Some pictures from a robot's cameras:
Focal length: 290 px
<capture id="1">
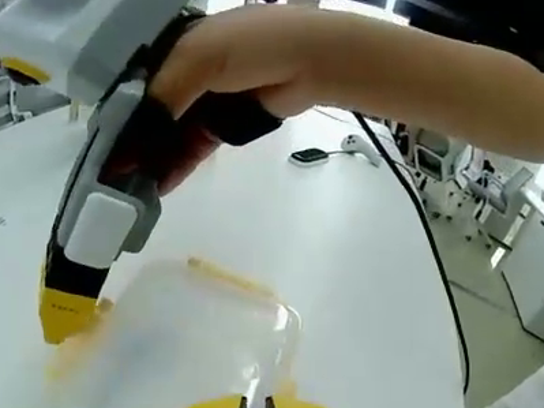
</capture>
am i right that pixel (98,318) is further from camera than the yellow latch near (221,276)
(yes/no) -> No.
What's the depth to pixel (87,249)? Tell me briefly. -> 83mm or so.
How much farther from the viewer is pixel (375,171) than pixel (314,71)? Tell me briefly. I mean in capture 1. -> 613mm.
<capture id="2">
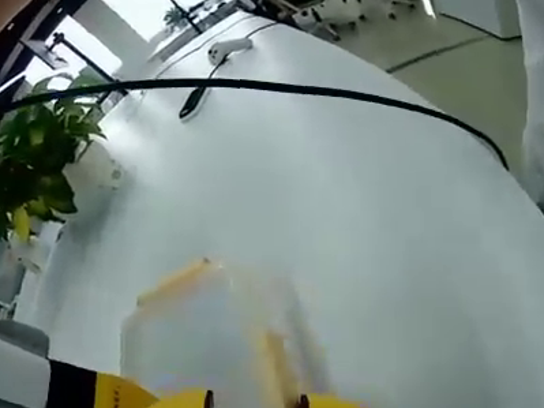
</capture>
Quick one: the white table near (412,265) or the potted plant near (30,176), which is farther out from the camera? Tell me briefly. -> The potted plant sits farther back.
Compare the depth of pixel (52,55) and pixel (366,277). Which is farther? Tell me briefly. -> pixel (52,55)
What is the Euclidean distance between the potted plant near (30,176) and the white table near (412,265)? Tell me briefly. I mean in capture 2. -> Approximately 587mm.
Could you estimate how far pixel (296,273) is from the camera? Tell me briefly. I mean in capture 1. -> 310mm, roughly.
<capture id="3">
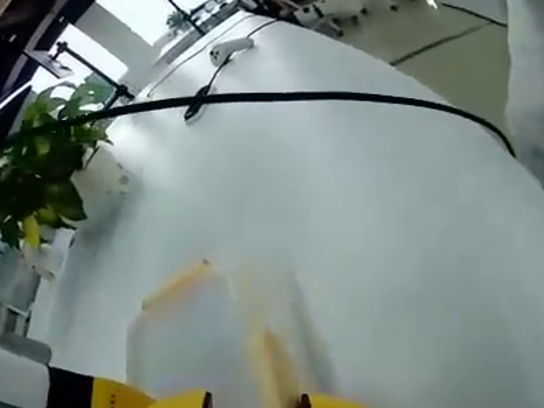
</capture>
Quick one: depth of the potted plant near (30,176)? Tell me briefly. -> Looks like 404mm.
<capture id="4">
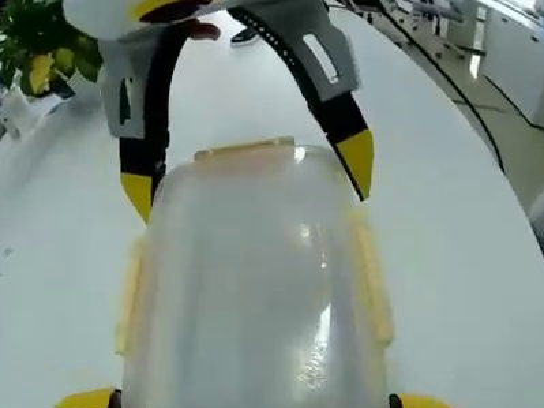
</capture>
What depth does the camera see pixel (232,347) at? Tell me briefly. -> Looks like 117mm.
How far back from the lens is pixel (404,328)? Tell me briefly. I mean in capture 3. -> It's roughly 148mm from the lens.
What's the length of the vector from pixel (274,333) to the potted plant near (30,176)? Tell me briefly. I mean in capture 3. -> About 527mm.
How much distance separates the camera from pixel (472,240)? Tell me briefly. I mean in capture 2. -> Roughly 151mm.
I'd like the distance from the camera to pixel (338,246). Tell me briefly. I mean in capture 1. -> 374mm, roughly.
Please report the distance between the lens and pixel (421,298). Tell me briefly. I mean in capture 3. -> Roughly 152mm.
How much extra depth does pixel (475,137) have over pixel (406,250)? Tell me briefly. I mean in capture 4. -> by 75mm
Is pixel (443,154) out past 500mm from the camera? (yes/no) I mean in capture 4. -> No.
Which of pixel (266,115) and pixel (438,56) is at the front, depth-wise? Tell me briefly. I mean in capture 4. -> pixel (266,115)
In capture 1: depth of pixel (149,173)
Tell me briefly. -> I'd say 102mm.
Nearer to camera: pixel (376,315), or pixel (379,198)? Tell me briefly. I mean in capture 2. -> Going with pixel (376,315).
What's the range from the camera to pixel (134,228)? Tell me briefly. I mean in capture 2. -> Around 395mm.
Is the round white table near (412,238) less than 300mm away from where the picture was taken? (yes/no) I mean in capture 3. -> Yes.
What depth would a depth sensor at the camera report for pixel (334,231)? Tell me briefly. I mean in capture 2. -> The depth is 212mm.
